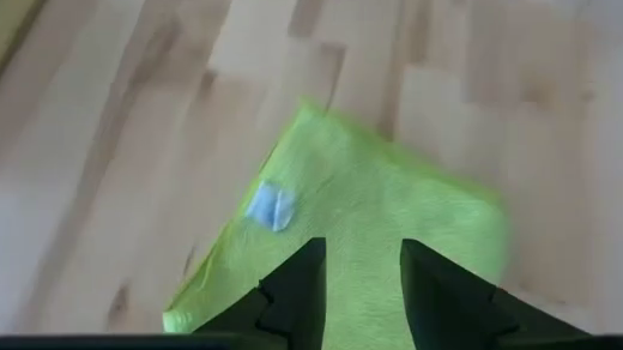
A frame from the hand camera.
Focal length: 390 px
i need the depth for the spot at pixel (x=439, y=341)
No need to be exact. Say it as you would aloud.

eight centimetres

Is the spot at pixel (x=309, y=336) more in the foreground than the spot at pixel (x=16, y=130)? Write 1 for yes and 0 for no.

1

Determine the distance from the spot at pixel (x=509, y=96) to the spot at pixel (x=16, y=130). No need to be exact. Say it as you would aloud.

thirty-two centimetres

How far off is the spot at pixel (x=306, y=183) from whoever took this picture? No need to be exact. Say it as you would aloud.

twenty-four centimetres

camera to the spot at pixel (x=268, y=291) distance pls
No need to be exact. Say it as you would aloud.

seven centimetres

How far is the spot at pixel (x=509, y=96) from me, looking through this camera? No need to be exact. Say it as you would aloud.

twenty-seven centimetres

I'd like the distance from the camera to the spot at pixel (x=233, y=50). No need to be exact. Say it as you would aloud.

twenty-seven centimetres

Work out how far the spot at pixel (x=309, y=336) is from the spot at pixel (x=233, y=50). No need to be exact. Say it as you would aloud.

twenty-four centimetres

